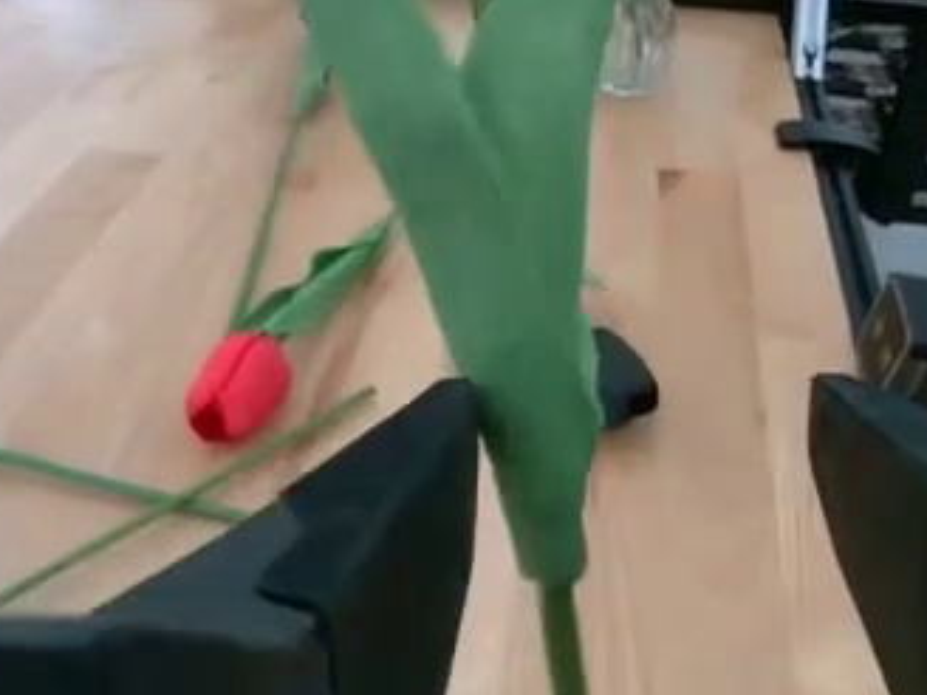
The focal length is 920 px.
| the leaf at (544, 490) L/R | left |
